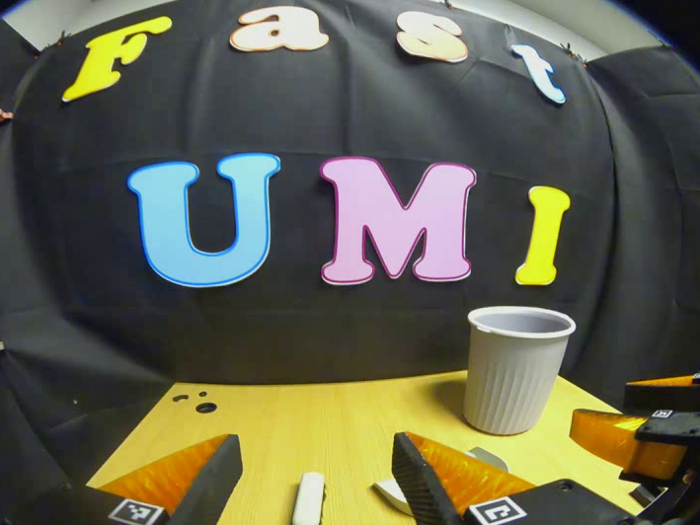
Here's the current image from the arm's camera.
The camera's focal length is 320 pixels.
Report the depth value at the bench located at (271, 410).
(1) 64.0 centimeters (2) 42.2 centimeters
1
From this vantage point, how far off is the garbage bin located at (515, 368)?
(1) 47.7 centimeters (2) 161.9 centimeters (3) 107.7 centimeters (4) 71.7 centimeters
1
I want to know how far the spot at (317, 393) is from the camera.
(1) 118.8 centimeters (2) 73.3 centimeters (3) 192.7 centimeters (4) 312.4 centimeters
2
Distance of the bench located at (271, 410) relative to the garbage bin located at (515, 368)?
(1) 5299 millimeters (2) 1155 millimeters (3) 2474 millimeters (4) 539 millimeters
4
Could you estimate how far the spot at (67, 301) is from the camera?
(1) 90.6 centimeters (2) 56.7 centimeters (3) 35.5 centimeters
2
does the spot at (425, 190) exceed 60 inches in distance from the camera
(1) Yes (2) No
2
